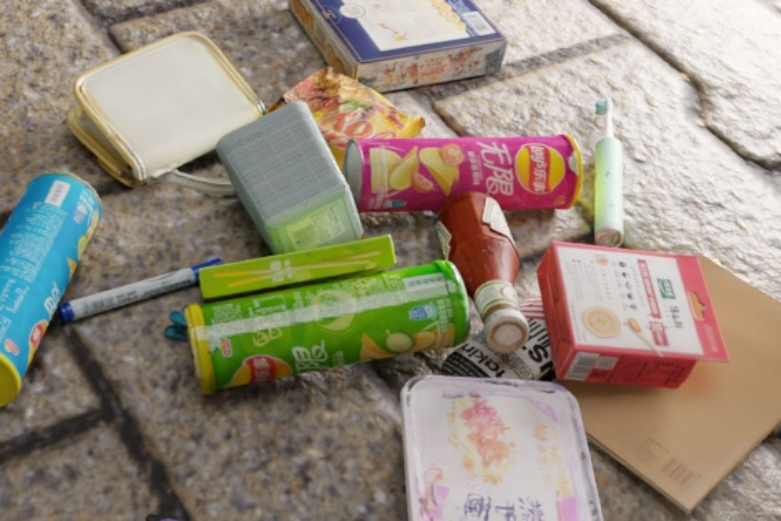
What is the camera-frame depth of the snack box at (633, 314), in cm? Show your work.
Opposite edges: (545, 314), (716, 316)
True size across the line of sight ≈ 13.7 cm
Size in the image = sqrt((716 - 545)^2 + (316 - 314)^2) = 171 px
Focal length ≈ 1260 px
Depth = focal length * true size / size in the image = 1260 * 13.7 / 171 = 100.9 cm
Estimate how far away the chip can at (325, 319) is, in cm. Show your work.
Opposite edges: (191, 350), (468, 297)
True size across the line of sight ≈ 22.1 cm
Size in the image = sqrt((468 - 191)^2 + (350 - 297)^2) = 282 px
Depth = focal length * true size / size in the image = 1260 * 22.1 / 282 = 98.7 cm
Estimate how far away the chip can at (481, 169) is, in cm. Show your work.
Opposite edges: (345, 175), (581, 171)
True size across the line of sight ≈ 21.7 cm
Size in the image = sqrt((581 - 345)^2 + (175 - 171)^2) = 236 px
Depth = focal length * true size / size in the image = 1260 * 21.7 / 236 = 115.9 cm
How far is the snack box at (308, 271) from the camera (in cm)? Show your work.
Opposite edges: (200, 285), (395, 251)
True size across the line of sight ≈ 16.2 cm
Size in the image = sqrt((395 - 200)^2 + (285 - 251)^2) = 198 px
Depth = focal length * true size / size in the image = 1260 * 16.2 / 198 = 103.1 cm
